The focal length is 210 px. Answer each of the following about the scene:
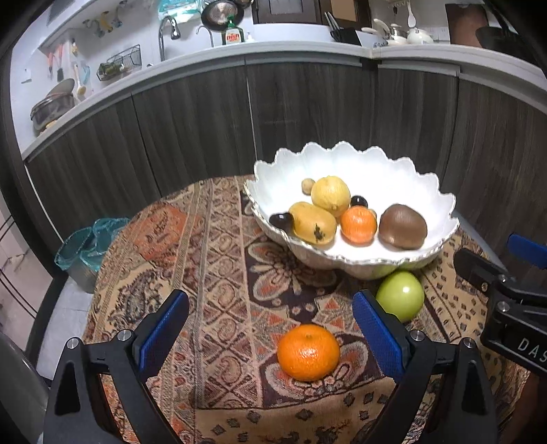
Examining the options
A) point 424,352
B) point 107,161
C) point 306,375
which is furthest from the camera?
point 107,161

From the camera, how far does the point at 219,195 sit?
1.222ft

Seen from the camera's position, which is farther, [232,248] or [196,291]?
[232,248]

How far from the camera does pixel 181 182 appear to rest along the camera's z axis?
740 millimetres

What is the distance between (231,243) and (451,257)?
0.30 metres

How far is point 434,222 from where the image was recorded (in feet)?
0.72

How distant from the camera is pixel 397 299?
149 mm

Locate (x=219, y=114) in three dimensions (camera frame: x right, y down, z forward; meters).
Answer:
(-0.175, -0.355, 0.615)

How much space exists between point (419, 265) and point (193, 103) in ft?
2.35

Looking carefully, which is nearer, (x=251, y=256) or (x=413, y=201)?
(x=251, y=256)

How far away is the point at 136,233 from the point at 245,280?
0.22 metres

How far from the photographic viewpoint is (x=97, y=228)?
2.407 ft

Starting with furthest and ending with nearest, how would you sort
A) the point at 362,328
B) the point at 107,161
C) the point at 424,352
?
1. the point at 107,161
2. the point at 362,328
3. the point at 424,352

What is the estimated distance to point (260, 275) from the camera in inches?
8.98

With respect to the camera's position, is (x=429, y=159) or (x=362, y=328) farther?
(x=429, y=159)

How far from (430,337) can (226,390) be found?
19.3 centimetres

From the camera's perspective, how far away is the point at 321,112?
0.65 m

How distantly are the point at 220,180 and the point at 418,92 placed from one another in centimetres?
56.0

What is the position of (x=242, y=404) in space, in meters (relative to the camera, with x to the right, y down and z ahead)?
(-0.024, 0.142, 0.118)

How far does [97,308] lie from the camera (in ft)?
0.60

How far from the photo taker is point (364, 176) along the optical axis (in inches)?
13.49

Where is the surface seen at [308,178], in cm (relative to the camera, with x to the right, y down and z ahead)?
(5.9, -7.5, 35.3)

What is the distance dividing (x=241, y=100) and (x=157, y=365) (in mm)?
702
